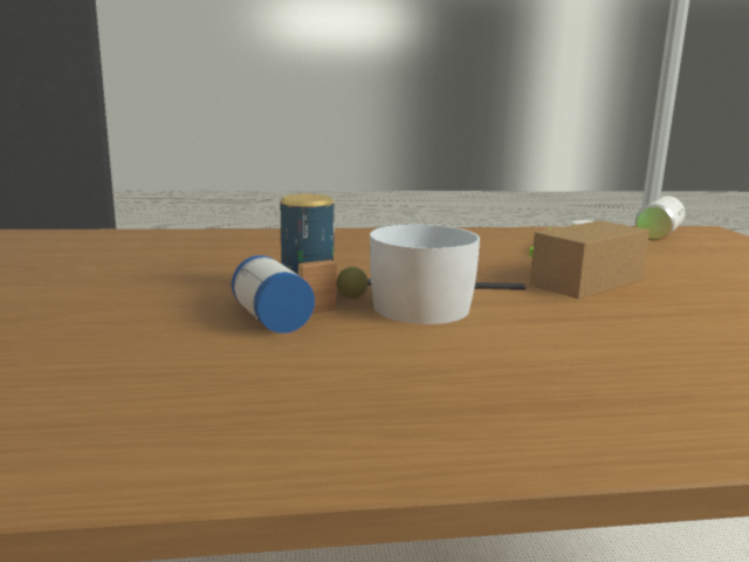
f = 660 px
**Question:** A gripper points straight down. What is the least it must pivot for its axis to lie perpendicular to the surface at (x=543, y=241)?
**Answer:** about 89°

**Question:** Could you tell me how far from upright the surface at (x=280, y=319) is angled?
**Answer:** about 0°

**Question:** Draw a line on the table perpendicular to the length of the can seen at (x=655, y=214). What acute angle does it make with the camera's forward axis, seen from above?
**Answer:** about 57°

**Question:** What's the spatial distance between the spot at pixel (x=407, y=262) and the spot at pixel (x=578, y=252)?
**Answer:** about 247 millimeters

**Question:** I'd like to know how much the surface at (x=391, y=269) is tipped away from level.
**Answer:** about 88°

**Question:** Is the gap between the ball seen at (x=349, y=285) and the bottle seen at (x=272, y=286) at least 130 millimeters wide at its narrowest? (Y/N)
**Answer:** N

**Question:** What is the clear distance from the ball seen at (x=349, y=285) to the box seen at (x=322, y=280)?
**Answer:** about 23 millimeters

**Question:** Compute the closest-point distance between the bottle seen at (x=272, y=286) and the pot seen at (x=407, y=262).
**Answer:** about 82 millimeters

